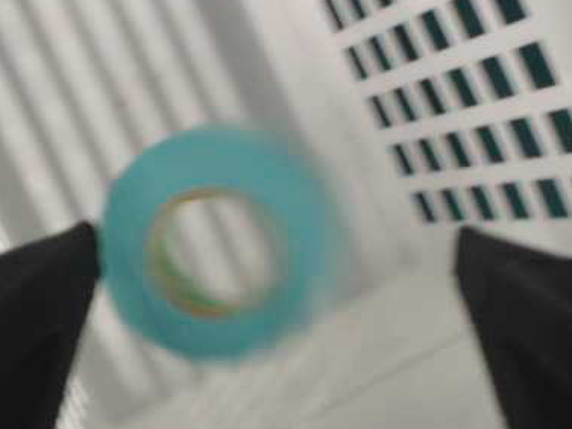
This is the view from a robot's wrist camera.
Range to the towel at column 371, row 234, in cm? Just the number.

not in the image

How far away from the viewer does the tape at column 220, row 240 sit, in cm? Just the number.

30.1

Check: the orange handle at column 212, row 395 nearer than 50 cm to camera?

no orange handle in view

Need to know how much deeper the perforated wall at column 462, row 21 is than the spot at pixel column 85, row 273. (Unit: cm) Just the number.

8.5

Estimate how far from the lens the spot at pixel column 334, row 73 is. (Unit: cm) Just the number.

30.4

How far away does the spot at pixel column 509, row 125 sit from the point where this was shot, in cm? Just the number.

24.0

